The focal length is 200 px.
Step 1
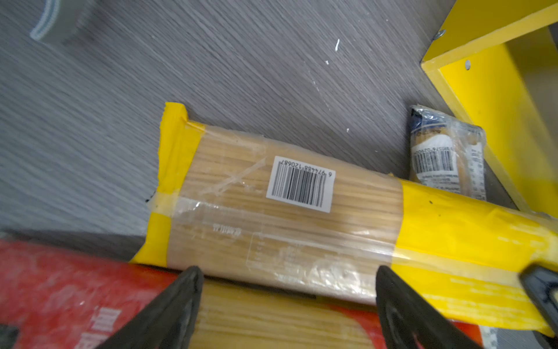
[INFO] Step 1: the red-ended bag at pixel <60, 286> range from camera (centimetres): 9.0
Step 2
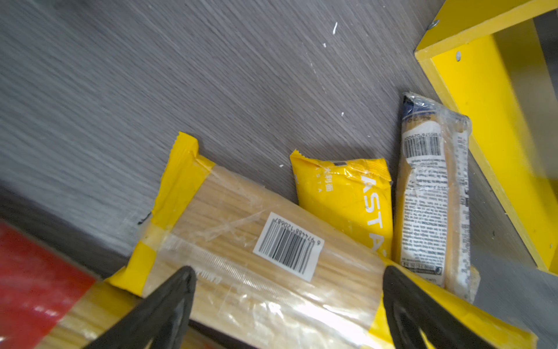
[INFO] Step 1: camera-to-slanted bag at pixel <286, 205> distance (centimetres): 11.2
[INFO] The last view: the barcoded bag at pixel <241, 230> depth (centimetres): 11.7
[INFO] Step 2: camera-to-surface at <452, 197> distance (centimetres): 17.2
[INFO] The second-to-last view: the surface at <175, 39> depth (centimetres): 12.5
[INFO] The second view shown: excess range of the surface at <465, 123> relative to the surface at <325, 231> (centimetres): 6.7
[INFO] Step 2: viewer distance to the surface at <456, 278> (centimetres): 16.7
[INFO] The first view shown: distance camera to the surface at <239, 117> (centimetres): 14.0
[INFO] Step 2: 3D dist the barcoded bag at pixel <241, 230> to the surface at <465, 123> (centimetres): 23.4
